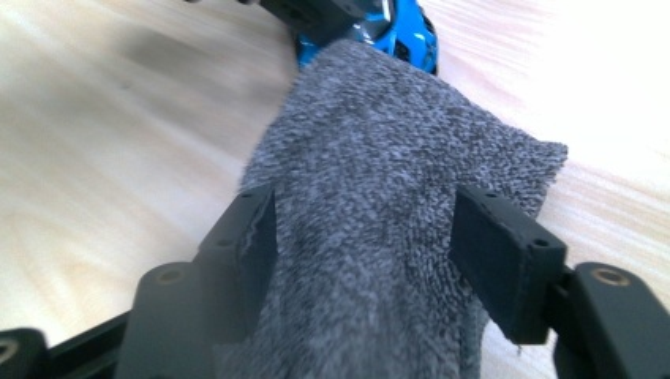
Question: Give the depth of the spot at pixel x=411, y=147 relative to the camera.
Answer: ~13.4 centimeters

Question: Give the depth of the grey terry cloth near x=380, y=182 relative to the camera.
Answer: ~12.7 centimeters

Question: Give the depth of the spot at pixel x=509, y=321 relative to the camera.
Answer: ~7.1 centimeters

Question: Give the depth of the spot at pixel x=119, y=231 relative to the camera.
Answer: ~14.5 centimeters

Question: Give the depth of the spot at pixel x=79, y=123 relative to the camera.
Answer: ~17.4 centimeters

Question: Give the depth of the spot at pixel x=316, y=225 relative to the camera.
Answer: ~11.8 centimeters

